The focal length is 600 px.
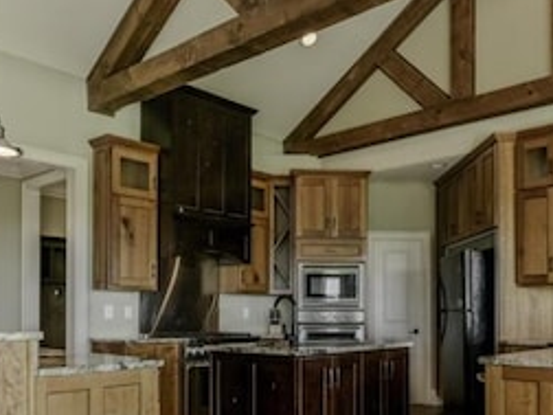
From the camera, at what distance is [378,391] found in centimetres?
435

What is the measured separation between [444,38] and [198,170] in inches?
109

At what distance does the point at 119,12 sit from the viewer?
5409 mm

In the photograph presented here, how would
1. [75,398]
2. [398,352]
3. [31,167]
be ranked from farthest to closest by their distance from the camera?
[31,167] → [398,352] → [75,398]

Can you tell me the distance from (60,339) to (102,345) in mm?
1548

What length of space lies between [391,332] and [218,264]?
2350 millimetres

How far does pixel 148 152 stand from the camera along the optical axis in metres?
5.85

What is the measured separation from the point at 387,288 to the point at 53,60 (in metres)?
4.30

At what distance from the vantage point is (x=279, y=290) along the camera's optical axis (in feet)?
22.4

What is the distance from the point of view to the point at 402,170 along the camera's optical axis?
6593mm

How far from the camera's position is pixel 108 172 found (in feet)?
18.3

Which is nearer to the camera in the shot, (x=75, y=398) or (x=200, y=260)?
(x=75, y=398)

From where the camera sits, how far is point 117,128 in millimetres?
5996

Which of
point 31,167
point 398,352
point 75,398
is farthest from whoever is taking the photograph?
point 31,167

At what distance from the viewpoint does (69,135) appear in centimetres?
563

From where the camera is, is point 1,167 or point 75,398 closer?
point 75,398

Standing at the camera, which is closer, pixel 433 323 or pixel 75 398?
pixel 75 398

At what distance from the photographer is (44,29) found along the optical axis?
532 cm

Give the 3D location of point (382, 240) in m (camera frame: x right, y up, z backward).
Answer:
(1.35, -0.45, -7.39)

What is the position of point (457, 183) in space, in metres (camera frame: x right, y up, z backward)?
(1.90, 0.21, -6.21)

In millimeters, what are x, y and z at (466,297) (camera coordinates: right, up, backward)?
(1760, -849, -5327)

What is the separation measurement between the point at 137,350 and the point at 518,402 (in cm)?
348

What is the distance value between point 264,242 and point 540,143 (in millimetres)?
3077
